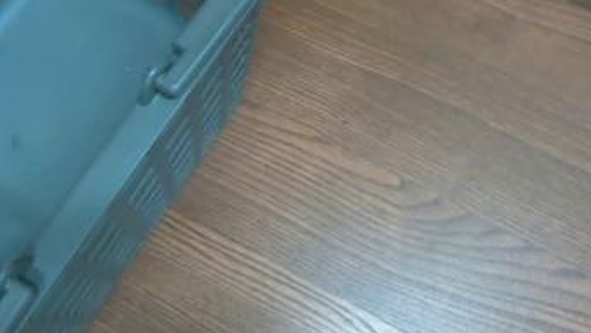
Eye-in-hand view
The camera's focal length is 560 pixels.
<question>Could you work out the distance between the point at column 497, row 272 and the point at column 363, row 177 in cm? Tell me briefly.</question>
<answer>Best guess: 14.6 cm.</answer>
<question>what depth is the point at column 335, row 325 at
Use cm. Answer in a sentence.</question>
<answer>It's 47.3 cm away.</answer>
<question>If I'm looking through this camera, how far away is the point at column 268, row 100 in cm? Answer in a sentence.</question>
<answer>That's 52.8 cm.</answer>
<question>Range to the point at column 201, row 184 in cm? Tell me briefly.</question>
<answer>About 50.1 cm.</answer>
